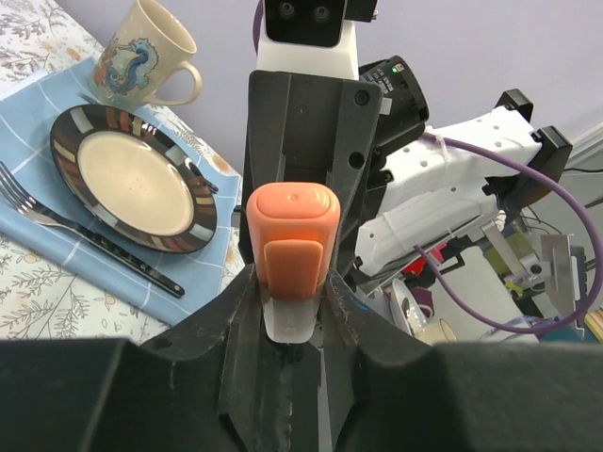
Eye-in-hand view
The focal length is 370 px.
From the orange cap seen at (292, 216), in which camera directions and by how much does the plate seen at (124, 169) lie? Left/right, up/down, forward/back please. I need it in centimetres.
left: 21.0 cm, up: 7.2 cm and forward: 35.8 cm
With fingers that open to 1.3 cm, is the orange cap seen at (292, 216) too wide for the gripper to close around it?
yes
